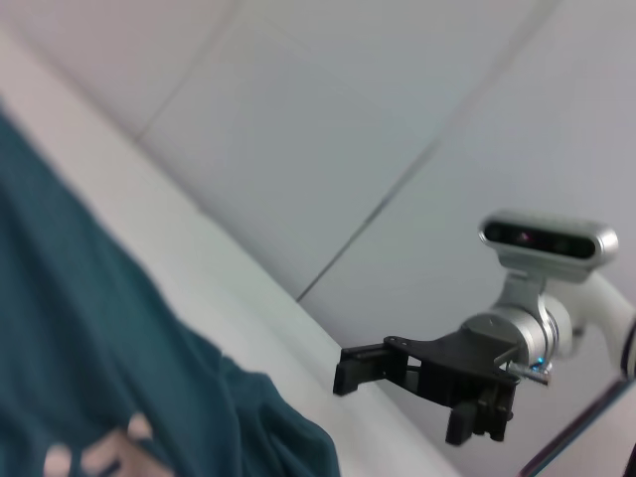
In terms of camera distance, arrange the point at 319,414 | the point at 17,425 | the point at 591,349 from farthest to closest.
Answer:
the point at 591,349, the point at 319,414, the point at 17,425

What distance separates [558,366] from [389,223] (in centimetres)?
30.0

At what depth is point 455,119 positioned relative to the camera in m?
0.86

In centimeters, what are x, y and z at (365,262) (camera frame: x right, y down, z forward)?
(8.0, 3.0, 89.7)

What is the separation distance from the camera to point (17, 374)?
340 mm

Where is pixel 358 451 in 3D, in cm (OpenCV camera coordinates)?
(4.7, 20.9, 60.9)

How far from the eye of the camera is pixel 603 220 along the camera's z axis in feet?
2.65

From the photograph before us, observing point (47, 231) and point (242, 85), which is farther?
point (242, 85)

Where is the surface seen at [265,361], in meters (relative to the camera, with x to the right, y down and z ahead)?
(-0.047, 0.122, 0.622)

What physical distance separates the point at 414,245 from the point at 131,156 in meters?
0.45

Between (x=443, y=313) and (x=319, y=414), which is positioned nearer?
(x=319, y=414)

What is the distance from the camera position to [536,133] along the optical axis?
829 mm

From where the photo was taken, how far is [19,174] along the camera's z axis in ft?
1.84

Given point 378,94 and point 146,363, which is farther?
point 378,94

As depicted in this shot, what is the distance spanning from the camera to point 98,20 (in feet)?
3.38

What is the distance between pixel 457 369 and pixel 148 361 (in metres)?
0.22

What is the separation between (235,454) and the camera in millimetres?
411

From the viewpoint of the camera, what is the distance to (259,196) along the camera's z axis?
3.108ft

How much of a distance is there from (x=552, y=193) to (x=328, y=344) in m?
0.36

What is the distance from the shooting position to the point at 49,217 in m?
0.52

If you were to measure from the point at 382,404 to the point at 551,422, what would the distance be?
23.3 centimetres

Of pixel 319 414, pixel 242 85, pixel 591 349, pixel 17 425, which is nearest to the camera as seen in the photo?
pixel 17 425

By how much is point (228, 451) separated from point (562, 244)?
0.30 m
